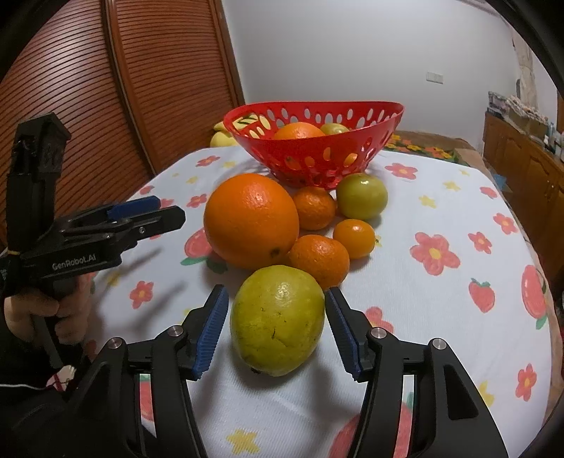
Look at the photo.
i need the depth for the tabletop located at (194, 288)
7.5 inches

Please report the distance between the lens and point (269, 290).
4.3 inches

what depth is the basket located at (299, 132) at
9.5 inches

distance camera point (407, 269)
6.5 inches

how far the tabletop located at (194, 288) from the basket located at (299, 132)
8.2 inches

What depth does the camera see point (277, 381) at?
4.7 inches

I'd like the distance from the camera to point (253, 366).
4.0 inches

Work out how far point (268, 315) is from the camera's viewpoint.
4.0 inches

